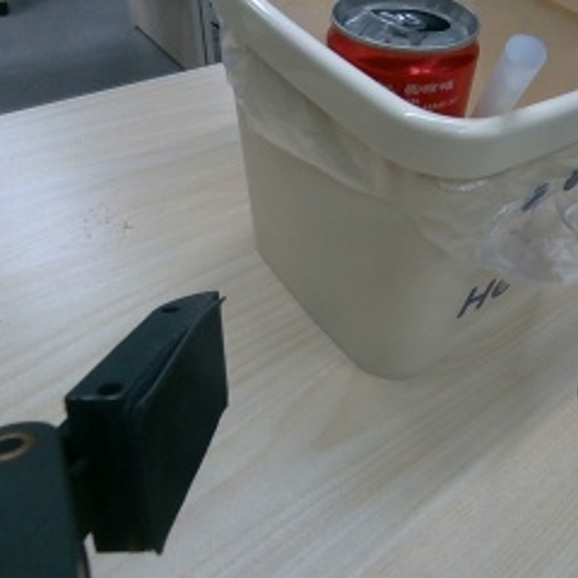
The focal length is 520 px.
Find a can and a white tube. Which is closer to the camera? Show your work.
Can: pixel (403, 49), depth ≈ 17.2 cm
White tube: pixel (511, 63), depth ≈ 13.8 cm
Comparison: 13.8 < 17.2
Answer: white tube
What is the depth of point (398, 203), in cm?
17.8
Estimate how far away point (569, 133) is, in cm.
17.8
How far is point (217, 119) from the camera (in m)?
0.411
